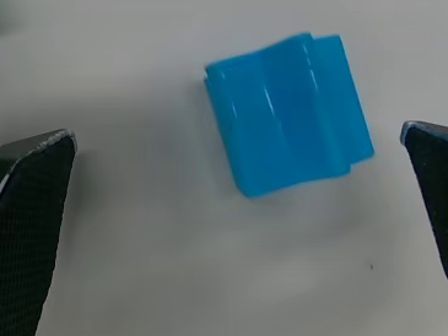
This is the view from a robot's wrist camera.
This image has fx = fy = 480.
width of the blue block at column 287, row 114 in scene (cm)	3.2
